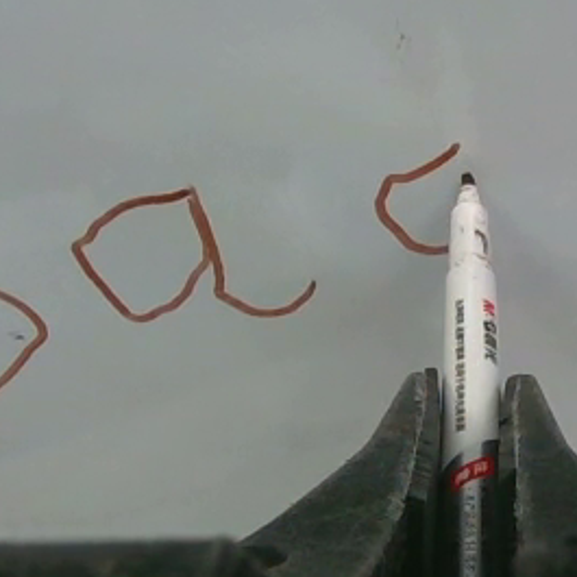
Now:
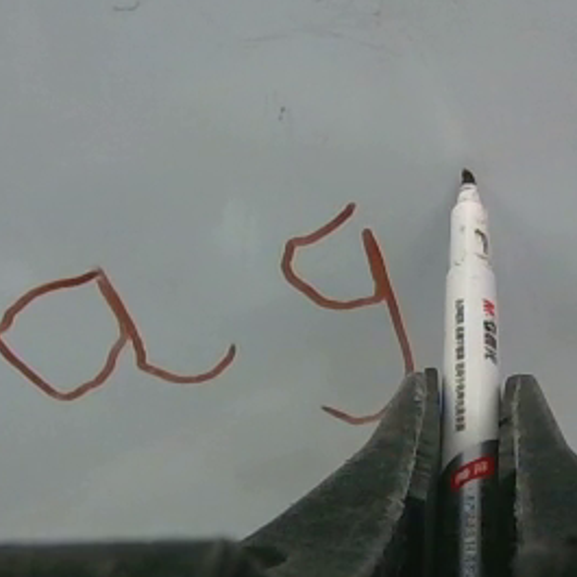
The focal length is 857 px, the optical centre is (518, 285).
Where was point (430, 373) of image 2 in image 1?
on the gripper
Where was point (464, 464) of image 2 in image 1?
on the gripper
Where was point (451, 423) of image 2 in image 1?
on the gripper
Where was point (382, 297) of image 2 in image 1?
hidden
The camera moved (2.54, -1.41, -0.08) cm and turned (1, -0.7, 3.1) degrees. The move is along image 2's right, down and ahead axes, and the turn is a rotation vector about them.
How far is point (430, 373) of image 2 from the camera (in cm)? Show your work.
Same point in image 1: it moves with the camera, so can't triangulate
Depth by eye ≈ 14.8 cm
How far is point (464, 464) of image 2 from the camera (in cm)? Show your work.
Same point in image 1: it moves with the camera, so can't triangulate
Depth by eye ≈ 12.0 cm
